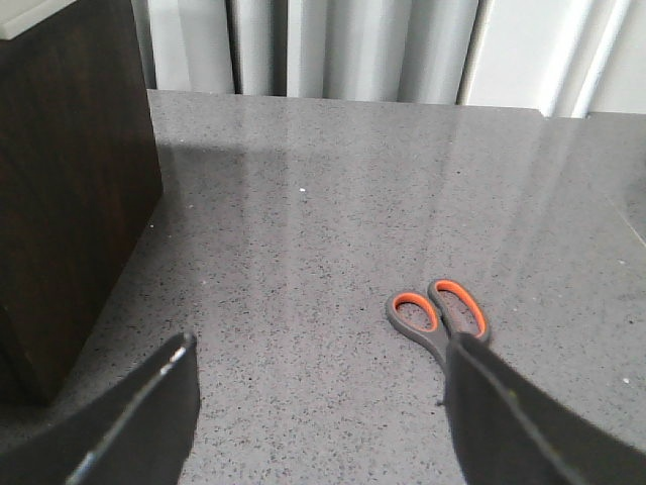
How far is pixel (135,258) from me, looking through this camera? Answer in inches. About 17.3 in from the camera.
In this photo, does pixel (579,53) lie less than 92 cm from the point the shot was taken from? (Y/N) Y
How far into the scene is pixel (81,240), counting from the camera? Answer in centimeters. The depth is 34.4 cm.
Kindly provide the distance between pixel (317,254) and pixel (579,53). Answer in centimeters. Close to 49.1 cm.
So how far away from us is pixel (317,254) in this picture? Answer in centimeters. The depth is 45.8 cm.
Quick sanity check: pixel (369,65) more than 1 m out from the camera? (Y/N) N
